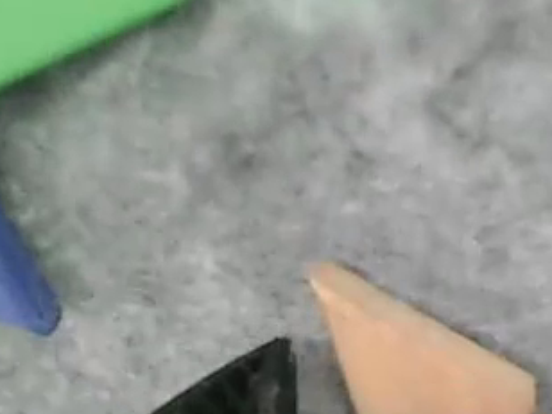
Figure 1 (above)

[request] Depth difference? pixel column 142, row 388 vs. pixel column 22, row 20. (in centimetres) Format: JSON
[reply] {"estimate_cm": 3.2}
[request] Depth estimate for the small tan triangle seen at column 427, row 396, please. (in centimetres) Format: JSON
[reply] {"estimate_cm": 11.2}
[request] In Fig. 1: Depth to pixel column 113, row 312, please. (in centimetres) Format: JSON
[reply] {"estimate_cm": 11.9}
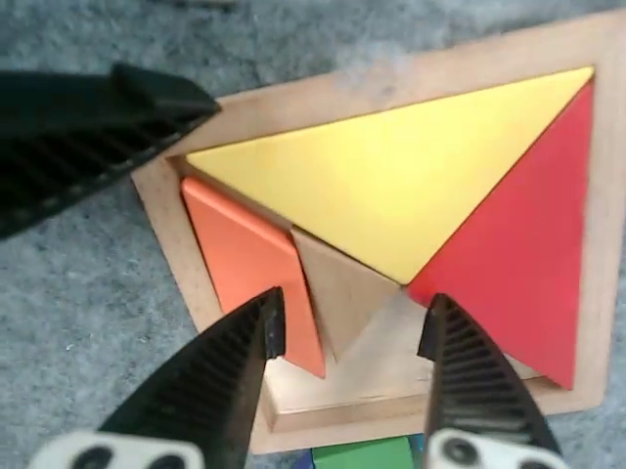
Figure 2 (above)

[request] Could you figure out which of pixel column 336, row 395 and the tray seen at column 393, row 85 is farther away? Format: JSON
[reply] {"estimate": "pixel column 336, row 395"}
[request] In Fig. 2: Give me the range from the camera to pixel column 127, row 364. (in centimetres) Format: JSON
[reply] {"estimate_cm": 15.9}
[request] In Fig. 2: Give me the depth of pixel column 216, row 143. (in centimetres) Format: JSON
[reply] {"estimate_cm": 11.7}
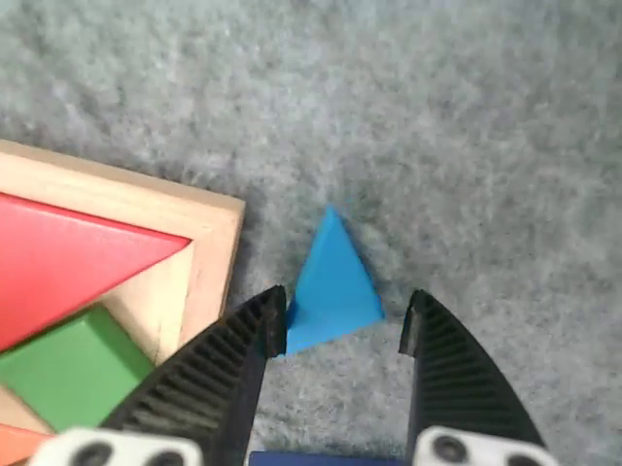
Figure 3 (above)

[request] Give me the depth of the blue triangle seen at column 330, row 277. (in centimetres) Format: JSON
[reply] {"estimate_cm": 11.6}
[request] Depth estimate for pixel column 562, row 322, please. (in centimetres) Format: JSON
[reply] {"estimate_cm": 12.6}
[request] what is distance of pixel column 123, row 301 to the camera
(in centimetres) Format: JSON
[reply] {"estimate_cm": 12.9}
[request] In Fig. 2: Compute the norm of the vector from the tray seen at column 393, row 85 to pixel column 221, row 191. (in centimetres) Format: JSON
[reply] {"estimate_cm": 5.4}
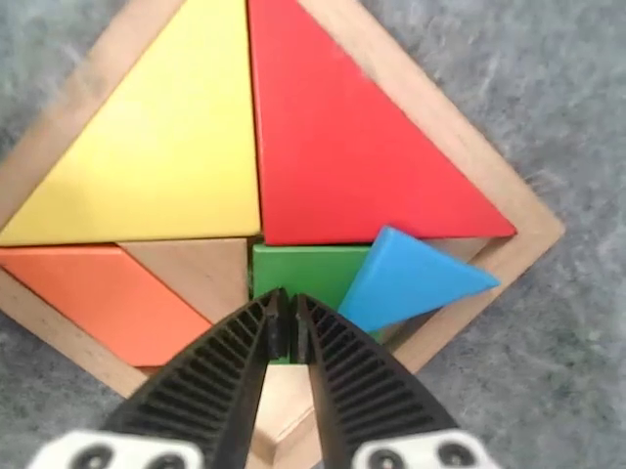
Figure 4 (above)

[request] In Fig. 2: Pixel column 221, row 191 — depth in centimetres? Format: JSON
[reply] {"estimate_cm": 12.5}
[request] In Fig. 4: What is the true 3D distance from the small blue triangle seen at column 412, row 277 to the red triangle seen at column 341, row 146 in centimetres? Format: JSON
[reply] {"estimate_cm": 4.0}
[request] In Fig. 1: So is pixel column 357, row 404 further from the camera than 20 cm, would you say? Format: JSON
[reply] {"estimate": false}
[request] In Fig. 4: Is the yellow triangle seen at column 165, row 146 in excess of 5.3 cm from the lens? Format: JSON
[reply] {"estimate": true}
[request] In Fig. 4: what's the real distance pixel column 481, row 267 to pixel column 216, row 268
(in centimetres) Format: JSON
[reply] {"estimate_cm": 7.6}
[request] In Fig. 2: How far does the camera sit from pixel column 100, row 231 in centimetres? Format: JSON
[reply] {"estimate_cm": 13.6}
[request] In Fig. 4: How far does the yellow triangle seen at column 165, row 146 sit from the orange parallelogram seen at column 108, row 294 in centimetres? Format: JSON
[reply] {"estimate_cm": 4.6}
